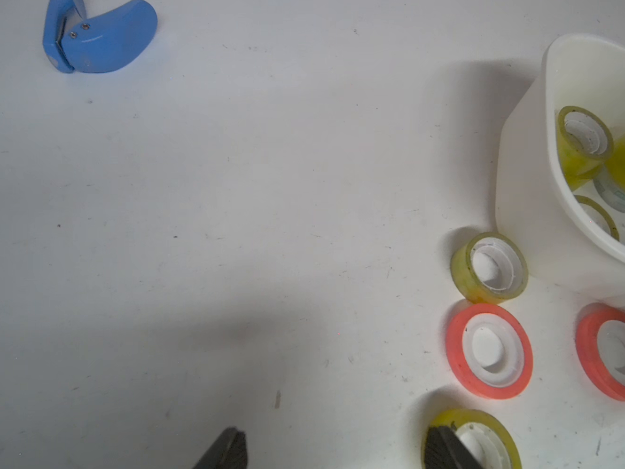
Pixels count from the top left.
(1) Looking at the picture, is the blue cutter down or up from the yellow tape roll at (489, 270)? Just say which.
A) up B) down
Solution: A) up
(2) Horizontally in the photo, is the path from the yellow tape roll to the blue cutter to the right or to the left?
A) right B) left
Solution: B) left
